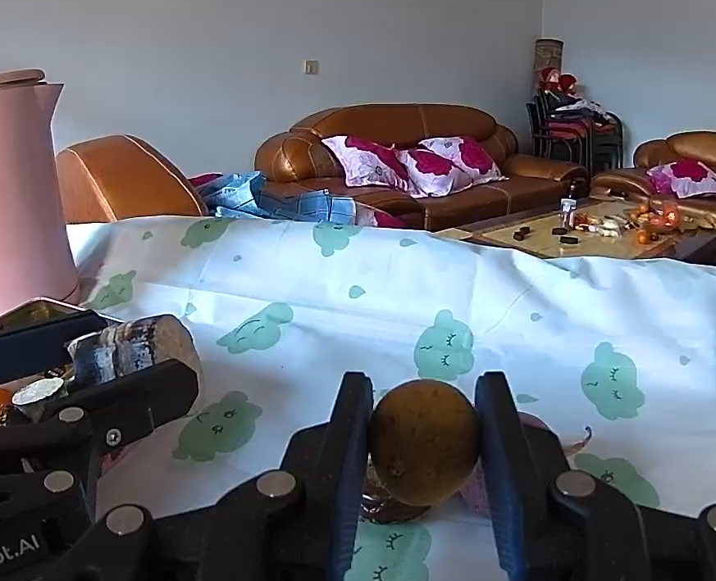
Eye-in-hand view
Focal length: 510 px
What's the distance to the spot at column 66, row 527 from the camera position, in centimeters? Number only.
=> 8.5
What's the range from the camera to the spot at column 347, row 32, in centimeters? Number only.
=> 291.1
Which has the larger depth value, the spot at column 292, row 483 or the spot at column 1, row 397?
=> spot at column 1, row 397
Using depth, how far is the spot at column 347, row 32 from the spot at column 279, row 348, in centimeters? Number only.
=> 304.7
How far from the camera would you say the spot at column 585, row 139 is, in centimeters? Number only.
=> 352.4
